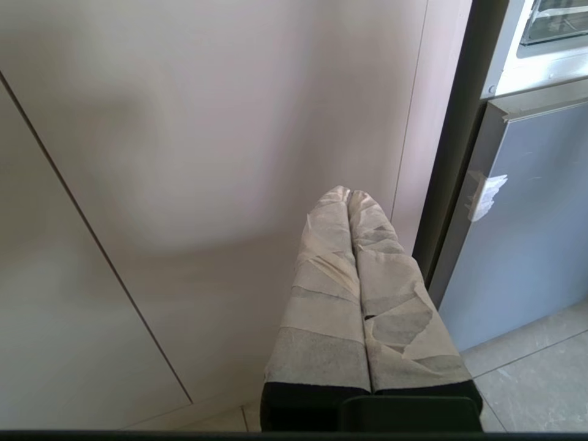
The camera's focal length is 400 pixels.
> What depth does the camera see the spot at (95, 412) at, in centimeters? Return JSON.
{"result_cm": 81.4}
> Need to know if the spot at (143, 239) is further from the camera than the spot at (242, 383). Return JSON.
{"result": false}
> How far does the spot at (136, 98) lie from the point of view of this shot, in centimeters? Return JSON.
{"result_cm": 42.9}
